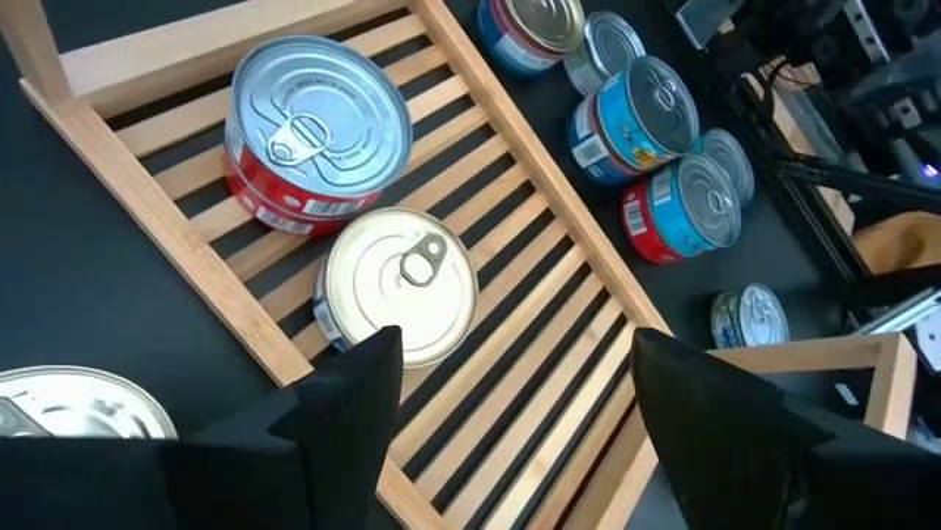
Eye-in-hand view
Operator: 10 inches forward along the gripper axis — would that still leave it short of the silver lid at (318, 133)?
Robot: no
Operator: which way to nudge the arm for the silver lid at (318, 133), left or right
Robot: left
